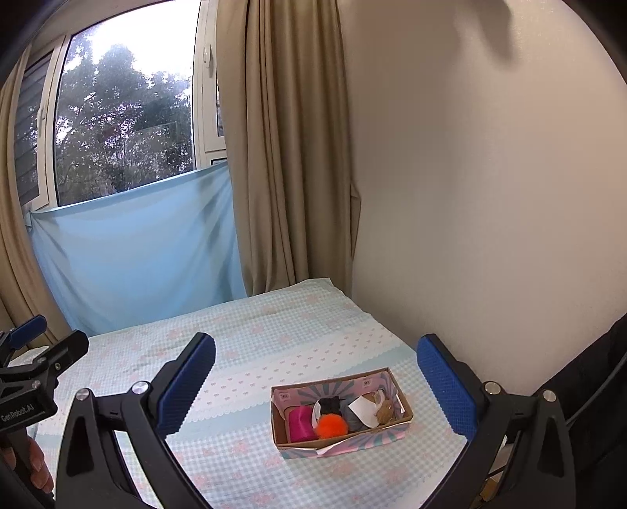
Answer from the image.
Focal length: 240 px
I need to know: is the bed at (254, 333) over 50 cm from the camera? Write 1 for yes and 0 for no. 1
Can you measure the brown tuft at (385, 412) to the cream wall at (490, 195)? roughly 65 cm
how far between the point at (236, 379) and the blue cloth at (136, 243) roughly 81 cm
